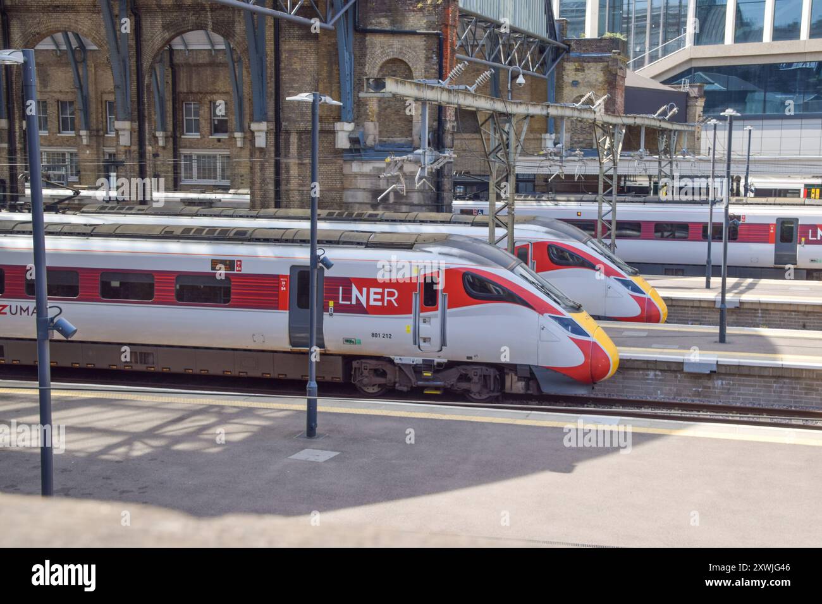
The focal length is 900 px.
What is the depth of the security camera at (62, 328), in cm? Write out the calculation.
Edge pixels: (53, 320), (74, 335)
True size ≈ 31.7 cm
Size in the image = √((74 - 53)² + (335 - 320)²) = 26 px
Depth = focal length × true size / size in the image = 900 × 31.7 / 26 = 1097.3 cm
